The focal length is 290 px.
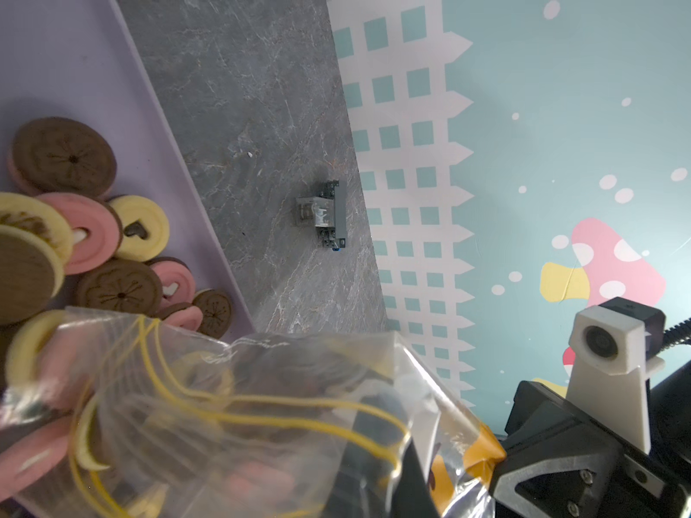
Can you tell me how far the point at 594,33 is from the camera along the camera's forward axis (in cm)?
27.7

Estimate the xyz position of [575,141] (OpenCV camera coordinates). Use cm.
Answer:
(28.9, -13.7, 32.9)

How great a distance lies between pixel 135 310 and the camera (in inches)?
5.86

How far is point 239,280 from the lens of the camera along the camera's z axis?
0.747 feet

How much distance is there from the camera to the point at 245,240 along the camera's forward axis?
0.762 feet

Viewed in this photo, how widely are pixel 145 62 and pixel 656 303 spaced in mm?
623

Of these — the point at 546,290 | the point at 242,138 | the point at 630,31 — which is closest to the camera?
the point at 242,138

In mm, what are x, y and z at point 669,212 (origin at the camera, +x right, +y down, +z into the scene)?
(411, -55, 321)

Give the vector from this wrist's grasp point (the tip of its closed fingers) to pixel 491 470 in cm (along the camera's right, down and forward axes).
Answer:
(7.5, 6.8, 6.8)

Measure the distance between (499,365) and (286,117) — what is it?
56.4 centimetres

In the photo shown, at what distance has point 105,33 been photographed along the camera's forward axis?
14.7cm

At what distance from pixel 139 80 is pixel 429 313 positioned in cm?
52.2

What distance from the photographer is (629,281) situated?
379 mm

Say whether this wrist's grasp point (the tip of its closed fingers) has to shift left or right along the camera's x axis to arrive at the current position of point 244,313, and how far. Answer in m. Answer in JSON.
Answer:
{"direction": "left", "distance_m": 0.080}

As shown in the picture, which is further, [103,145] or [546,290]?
[546,290]

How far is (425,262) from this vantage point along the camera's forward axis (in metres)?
0.508

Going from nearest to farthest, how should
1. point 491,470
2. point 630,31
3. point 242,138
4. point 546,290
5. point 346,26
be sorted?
point 491,470
point 242,138
point 630,31
point 346,26
point 546,290

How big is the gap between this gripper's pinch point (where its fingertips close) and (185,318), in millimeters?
120

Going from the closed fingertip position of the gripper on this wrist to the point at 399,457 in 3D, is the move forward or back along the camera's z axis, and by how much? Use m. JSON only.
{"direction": "back", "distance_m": 0.028}

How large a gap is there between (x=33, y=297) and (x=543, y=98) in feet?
1.478

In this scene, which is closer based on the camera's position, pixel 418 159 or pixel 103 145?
pixel 103 145

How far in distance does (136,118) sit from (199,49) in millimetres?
71

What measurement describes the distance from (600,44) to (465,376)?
22.19 inches

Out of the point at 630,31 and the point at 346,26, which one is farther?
the point at 346,26

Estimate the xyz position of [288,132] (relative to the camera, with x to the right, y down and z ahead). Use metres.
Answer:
(-0.052, -0.111, 0.276)

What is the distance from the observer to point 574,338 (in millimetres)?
189

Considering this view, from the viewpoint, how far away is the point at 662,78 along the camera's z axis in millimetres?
270
